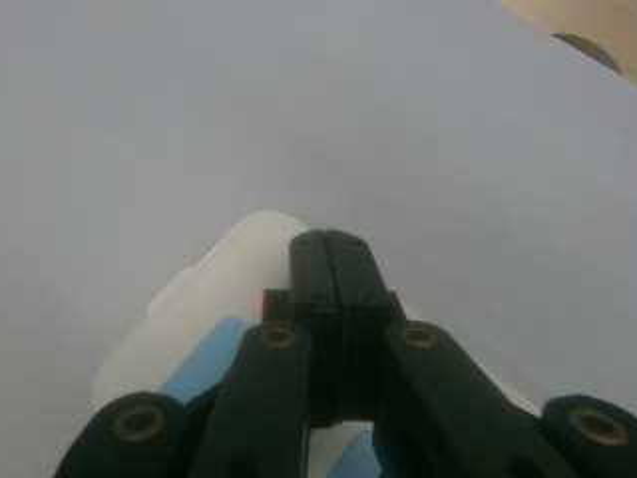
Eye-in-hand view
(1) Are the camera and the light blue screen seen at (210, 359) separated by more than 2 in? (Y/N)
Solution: Y.
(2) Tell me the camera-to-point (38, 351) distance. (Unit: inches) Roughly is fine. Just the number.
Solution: 5
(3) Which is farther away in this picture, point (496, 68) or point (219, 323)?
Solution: point (496, 68)
